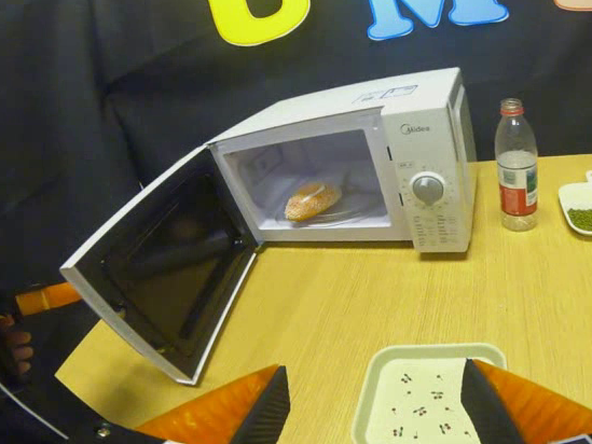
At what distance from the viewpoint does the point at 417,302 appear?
407mm

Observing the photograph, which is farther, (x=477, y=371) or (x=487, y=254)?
(x=487, y=254)

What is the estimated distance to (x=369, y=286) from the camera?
0.47m

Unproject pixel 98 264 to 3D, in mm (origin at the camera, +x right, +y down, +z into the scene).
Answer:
(-226, 51, 340)

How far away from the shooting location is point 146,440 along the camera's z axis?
76 mm

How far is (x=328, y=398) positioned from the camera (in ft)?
1.08

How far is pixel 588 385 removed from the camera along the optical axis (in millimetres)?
199

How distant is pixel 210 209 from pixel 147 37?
0.77 metres

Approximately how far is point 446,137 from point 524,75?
16.94 inches

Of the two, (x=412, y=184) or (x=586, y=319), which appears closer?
(x=586, y=319)

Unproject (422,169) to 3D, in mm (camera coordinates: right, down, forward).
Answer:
(153, -74, 398)

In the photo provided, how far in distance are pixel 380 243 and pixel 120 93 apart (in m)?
1.01

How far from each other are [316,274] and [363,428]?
0.30m

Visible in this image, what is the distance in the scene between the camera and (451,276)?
42.5 cm

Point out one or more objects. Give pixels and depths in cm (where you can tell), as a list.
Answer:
- microwave oven (369,161)
- tray (412,408): 27.7 cm
- food (312,200): 61.7 cm

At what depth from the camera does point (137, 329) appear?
365mm

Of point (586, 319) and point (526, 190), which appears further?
point (526, 190)

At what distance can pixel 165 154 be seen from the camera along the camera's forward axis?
1.06 meters
